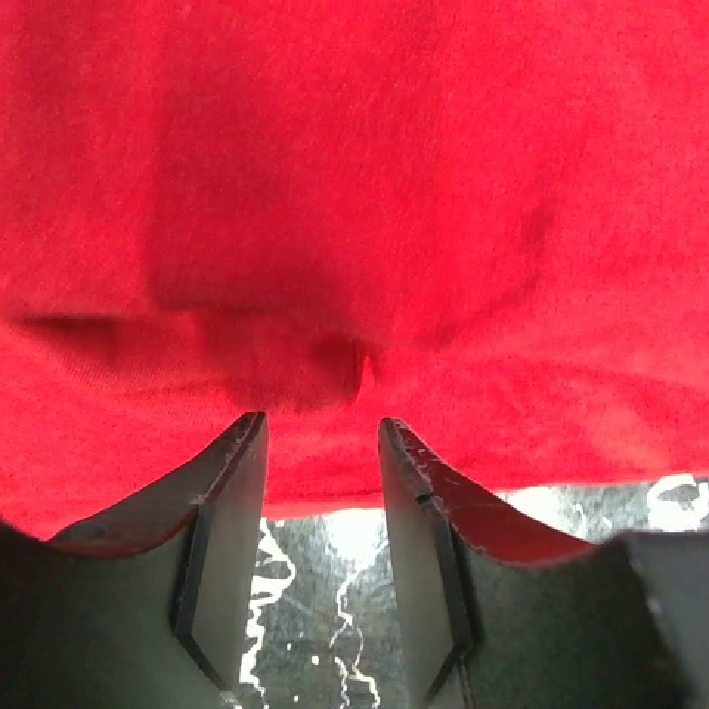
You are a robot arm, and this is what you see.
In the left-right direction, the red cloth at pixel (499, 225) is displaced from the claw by 3.5 centimetres to the right.
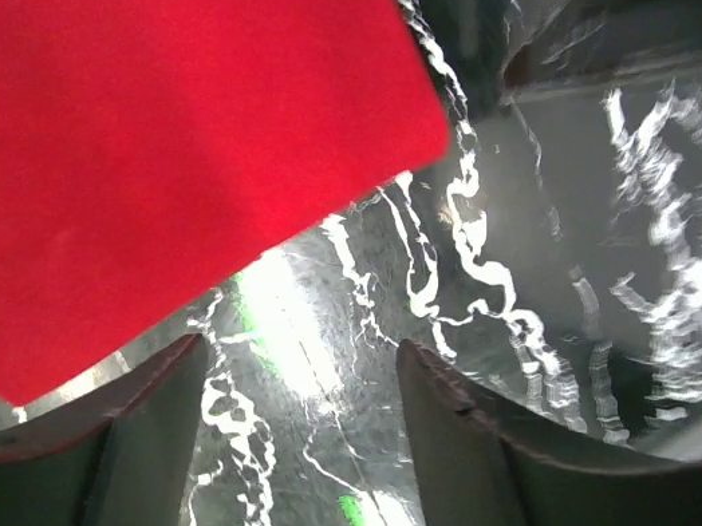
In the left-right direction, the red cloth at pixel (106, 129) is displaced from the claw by 8.0 centimetres to the left.
